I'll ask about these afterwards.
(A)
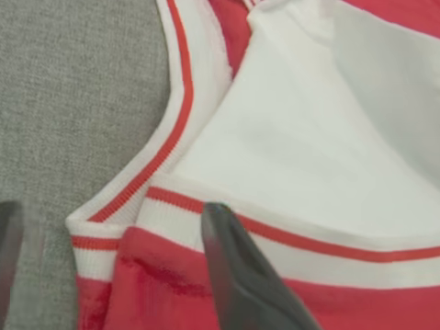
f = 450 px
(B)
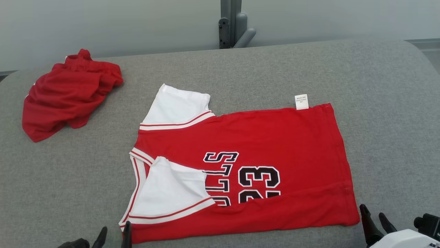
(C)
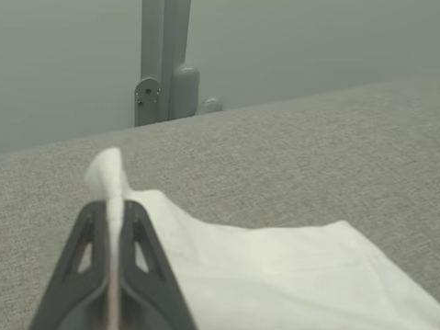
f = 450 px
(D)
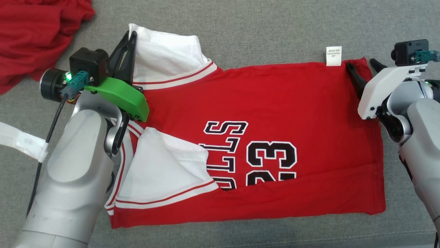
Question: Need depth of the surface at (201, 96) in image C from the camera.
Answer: The depth is 27.8 inches.

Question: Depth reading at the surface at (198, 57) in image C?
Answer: That's 26.0 inches.

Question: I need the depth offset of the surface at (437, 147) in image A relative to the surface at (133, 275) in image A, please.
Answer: Close to 2.7 inches.

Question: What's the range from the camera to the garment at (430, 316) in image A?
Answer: Its depth is about 6.4 inches.

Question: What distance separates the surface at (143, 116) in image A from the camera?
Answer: Around 6.3 inches.

